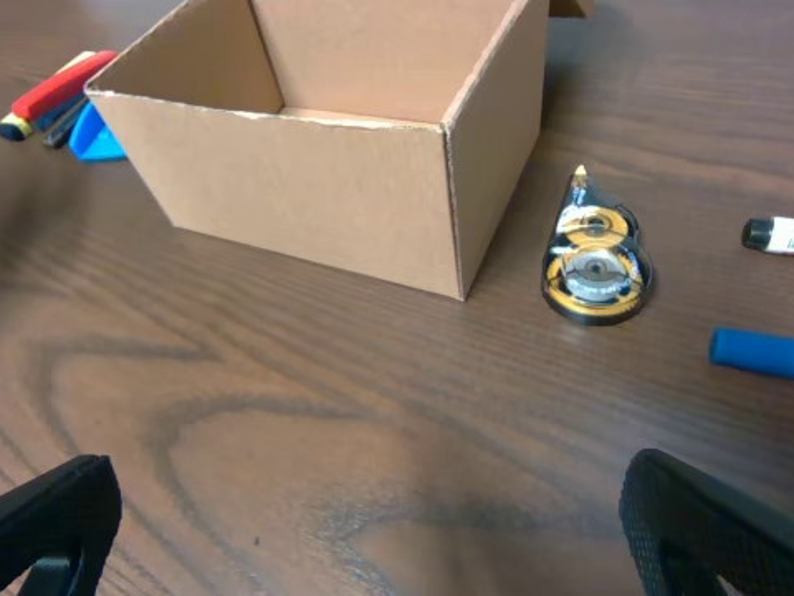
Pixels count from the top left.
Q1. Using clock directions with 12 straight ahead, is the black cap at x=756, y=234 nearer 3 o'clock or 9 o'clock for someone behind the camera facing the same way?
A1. 3 o'clock

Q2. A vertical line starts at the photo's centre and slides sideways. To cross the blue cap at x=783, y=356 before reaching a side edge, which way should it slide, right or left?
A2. right

